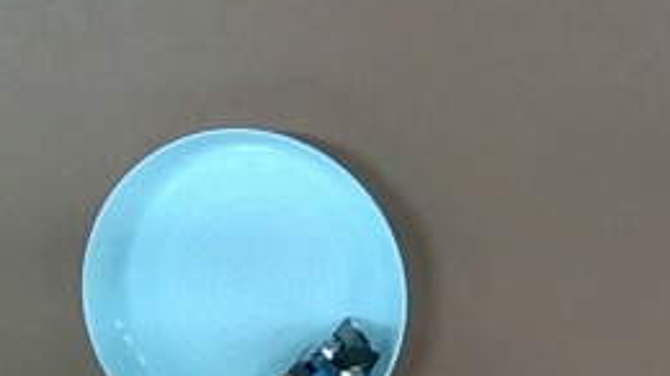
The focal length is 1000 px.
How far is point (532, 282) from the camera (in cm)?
54.5
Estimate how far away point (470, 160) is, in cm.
54.4
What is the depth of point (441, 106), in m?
0.544
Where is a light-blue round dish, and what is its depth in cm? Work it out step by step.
Position in the image: (230, 251)
Opposite edges: (83, 294), (405, 294)
Apparent size = 405 - 83 = 322 px
Real size ≈ 18.4 cm
Depth = focal length * real size / apparent size = 1000 * 18.4 / 322 = 57.1 cm
